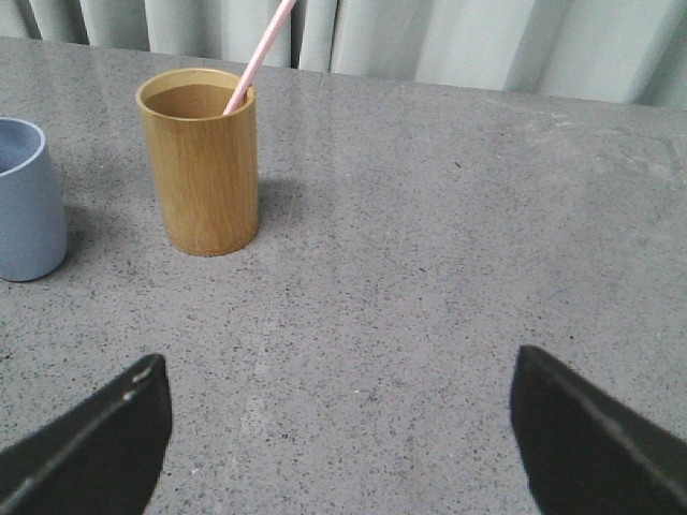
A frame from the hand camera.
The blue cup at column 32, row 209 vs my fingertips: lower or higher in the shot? Higher.
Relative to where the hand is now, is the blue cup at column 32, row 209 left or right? Left.
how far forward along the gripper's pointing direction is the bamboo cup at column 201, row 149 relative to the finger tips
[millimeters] Approximately 266 millimeters.
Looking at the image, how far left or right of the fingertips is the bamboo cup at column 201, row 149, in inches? 4.0 inches left.
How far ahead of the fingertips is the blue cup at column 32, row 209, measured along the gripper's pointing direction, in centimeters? Approximately 25.0 centimeters.
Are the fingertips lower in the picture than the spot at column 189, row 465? No.
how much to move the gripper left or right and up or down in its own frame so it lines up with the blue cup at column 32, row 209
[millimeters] 215 millimeters left; 34 millimeters down.
